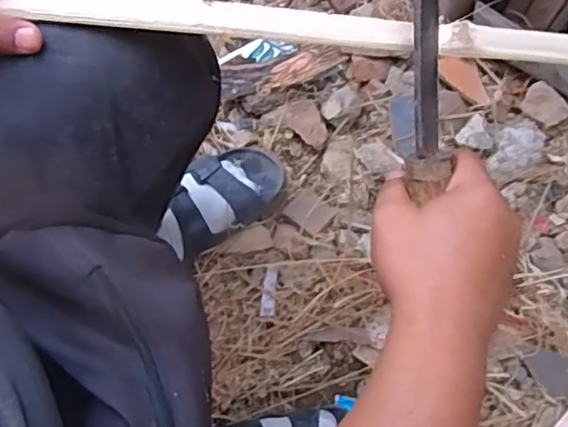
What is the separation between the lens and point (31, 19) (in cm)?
36.7

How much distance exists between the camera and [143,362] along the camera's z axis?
34.6 centimetres

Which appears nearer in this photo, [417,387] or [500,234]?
[417,387]

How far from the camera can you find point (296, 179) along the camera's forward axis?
0.80 meters

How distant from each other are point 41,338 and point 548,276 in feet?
2.00

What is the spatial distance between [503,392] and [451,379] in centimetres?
48.2

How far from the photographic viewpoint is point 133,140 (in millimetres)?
403

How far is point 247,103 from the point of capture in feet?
2.59

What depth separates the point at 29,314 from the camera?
334mm

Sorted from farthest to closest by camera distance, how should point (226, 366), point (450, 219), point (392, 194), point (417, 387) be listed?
point (226, 366) → point (392, 194) → point (450, 219) → point (417, 387)

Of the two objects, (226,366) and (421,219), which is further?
(226,366)

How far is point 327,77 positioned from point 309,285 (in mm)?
291

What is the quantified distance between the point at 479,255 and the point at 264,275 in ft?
1.34

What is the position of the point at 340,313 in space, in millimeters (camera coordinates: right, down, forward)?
(68, 120, 701)

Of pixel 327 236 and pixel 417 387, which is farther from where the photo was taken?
pixel 327 236

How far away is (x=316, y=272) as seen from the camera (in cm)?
71.3

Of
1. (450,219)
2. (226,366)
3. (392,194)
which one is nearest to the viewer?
(450,219)

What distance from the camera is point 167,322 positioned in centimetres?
36.0

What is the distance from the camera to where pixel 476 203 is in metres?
0.34

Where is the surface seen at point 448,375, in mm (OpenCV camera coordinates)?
(83, 81, 293)

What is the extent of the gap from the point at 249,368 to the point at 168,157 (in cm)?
35.5

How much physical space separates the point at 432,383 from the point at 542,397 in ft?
1.65

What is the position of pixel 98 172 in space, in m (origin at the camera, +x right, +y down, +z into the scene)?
(-0.127, -0.028, 0.402)
